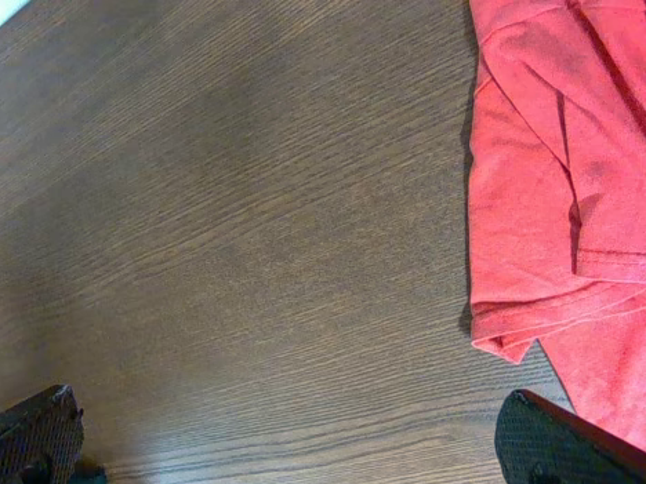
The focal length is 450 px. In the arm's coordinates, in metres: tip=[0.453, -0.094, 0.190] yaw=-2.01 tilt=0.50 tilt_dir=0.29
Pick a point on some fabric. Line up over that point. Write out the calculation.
Fabric: pixel (601, 199)
Going straight down, the gripper lands at: (400, 285)
Error right in the picture ≈ 0.101 m
Error up in the picture ≈ 0.052 m
Picture right, in the arm's axes = (cos(yaw), sin(yaw)) = (cos(-2.01), sin(-2.01)) = (-0.425, -0.905)
Picture up, in the arm's axes = (-sin(yaw), cos(yaw)) = (0.905, -0.425)
Move = error right × picture right + error up × picture up = 0.101 × (-0.425, -0.905) + 0.052 × (0.905, -0.425) = (0.004, -0.114) m
Target = tip + move = (0.453, -0.094) + (0.004, -0.114) = (0.457, -0.208) m
Length of the move = √(0.004² + (-0.114)²) = 0.114 m
Lined up before moving (within 0.02 m)? 0.114 ≥ 0.02, so no
